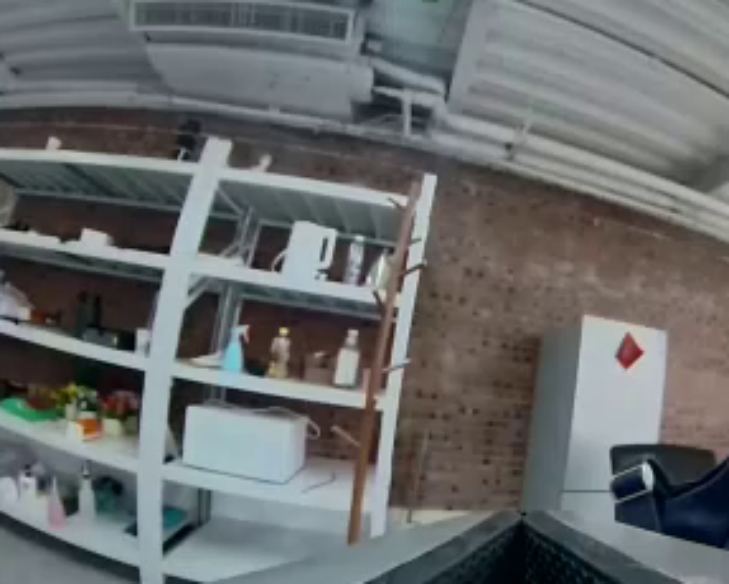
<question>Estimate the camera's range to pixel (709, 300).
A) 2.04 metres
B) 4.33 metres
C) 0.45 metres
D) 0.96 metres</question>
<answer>A</answer>
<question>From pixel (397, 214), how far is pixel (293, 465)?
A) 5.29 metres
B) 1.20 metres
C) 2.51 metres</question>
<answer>B</answer>
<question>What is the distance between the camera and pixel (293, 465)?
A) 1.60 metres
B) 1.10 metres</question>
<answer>A</answer>
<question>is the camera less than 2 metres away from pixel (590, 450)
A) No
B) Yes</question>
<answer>B</answer>
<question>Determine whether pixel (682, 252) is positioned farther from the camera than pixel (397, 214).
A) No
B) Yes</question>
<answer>B</answer>
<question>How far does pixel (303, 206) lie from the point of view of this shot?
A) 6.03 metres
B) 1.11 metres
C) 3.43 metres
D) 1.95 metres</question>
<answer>D</answer>
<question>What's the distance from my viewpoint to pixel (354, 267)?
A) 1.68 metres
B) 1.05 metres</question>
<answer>A</answer>
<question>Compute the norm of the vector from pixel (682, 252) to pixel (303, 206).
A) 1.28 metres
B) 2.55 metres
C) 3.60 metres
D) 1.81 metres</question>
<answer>B</answer>
